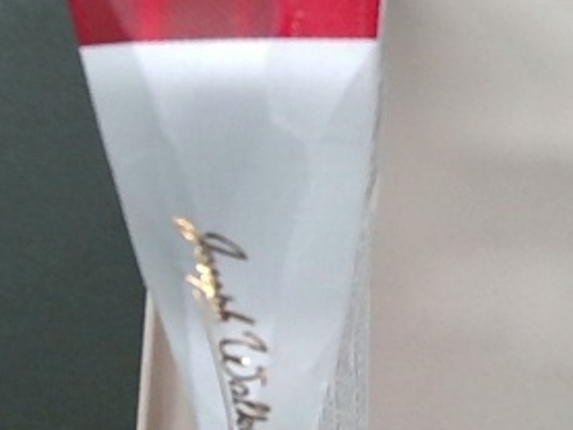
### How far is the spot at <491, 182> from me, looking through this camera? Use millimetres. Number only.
259

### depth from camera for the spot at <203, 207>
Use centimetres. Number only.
11.2

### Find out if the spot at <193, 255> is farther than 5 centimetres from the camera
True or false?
True.

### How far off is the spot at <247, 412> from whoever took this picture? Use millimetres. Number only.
117

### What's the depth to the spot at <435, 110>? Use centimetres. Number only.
25.4

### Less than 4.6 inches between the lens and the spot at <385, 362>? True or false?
False.

